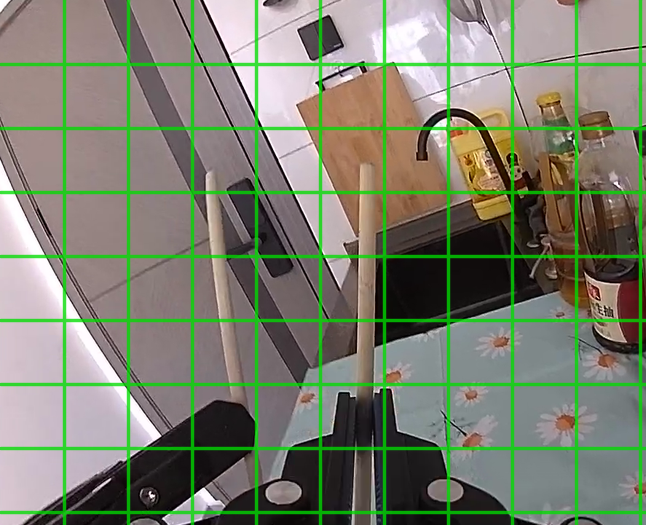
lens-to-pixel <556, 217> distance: 0.5 metres
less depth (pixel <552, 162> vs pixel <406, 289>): Pixel <552, 162>
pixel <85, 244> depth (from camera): 1.3 metres
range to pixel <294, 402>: 1.4 metres
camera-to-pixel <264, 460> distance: 1.6 metres
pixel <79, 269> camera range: 1.4 metres
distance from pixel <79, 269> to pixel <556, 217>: 1.4 metres
